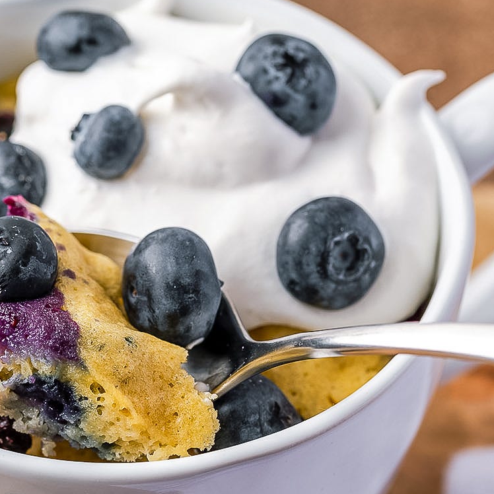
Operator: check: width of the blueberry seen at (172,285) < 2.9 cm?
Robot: Yes
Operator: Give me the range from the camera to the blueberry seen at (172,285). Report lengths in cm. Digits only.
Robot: 21.8
